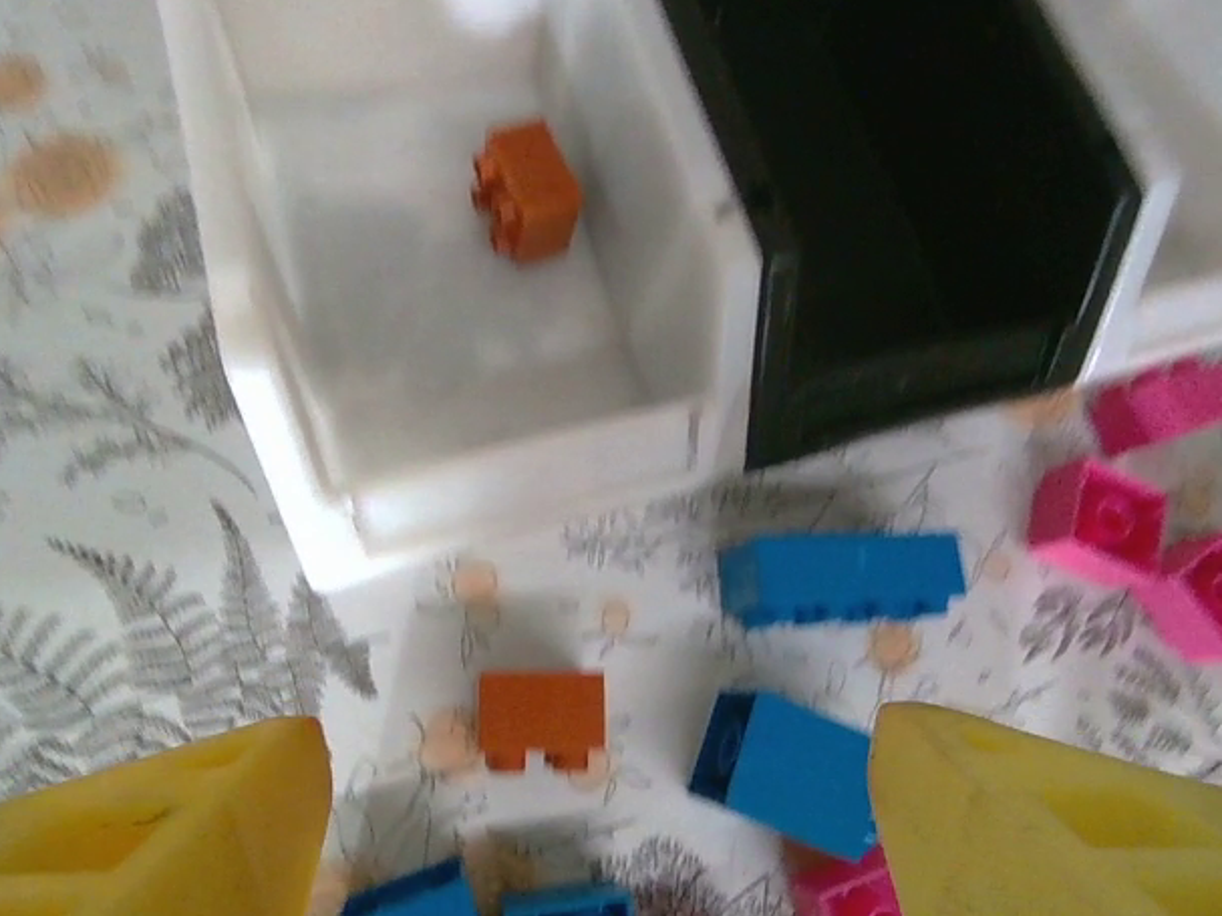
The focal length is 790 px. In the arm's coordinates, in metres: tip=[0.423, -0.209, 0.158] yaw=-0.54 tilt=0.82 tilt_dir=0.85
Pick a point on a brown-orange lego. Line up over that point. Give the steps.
Brown-orange lego: at (530, 711)
Going straight down, the gripper lands at: (516, 748)
Gap right in the picture ≈ 0.003 m
Gap up in the picture ≈ 0.009 m
Picture right, in the arm's axes = (cos(yaw), sin(yaw)) = (cos(-0.54), sin(-0.54)) = (0.858, -0.514)
Picture up, in the arm's axes = (-sin(yaw), cos(yaw)) = (0.514, 0.858)
Move = gap right · picture right + gap up · picture up = 0.003 · (0.858, -0.514) + 0.009 · (0.514, 0.858) = (0.007, 0.006) m
Goal = tip + move = (0.423, -0.209) + (0.007, 0.006) = (0.430, -0.203) m
Distance to move = √(0.007² + 0.006²) = 0.009 m
Lined up before the move (within 0.02 m)? 0.009 < 0.02, so yes
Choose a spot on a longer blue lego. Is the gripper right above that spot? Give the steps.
Longer blue lego: at (800, 580)
Going straight down, the gripper lands at: (516, 748)
Gap right in the picture ≈ 0.077 m
Gap up in the picture ≈ 0.043 m
Picture right, in the arm's axes = (cos(yaw), sin(yaw)) = (cos(-0.54), sin(-0.54)) = (0.858, -0.514)
Picture up, in the arm's axes = (-sin(yaw), cos(yaw)) = (0.514, 0.858)
Move = gap right · picture right + gap up · picture up = 0.077 · (0.858, -0.514) + 0.043 · (0.514, 0.858) = (0.088, -0.003) m
Goal = tip + move = (0.423, -0.209) + (0.088, -0.003) = (0.511, -0.212) m
Distance to move = √(0.088² + (-0.003)²) = 0.088 m
Lined up (within 0.02 m)? 0.088 ≥ 0.02, so no
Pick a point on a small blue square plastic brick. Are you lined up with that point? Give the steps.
Small blue square plastic brick: at (427, 904)
Going straight down, the gripper lands at: (516, 748)
Gap right in the picture ≈ -0.019 m
Gap up in the picture ≈ -0.034 m
Picture right, in the arm's axes = (cos(yaw), sin(yaw)) = (cos(-0.54), sin(-0.54)) = (0.858, -0.514)
Picture up, in the arm's axes = (-sin(yaw), cos(yaw)) = (0.514, 0.858)
Move = gap right · picture right + gap up · picture up = -0.019 · (0.858, -0.514) + (-0.034) · (0.514, 0.858) = (-0.034, -0.019) m
Goal = tip + move = (0.423, -0.209) + (-0.034, -0.019) = (0.389, -0.228) m
Distance to move = √((-0.034)² + (-0.019)²) = 0.039 m
Lined up (within 0.02 m)? 0.039 ≥ 0.02, so no
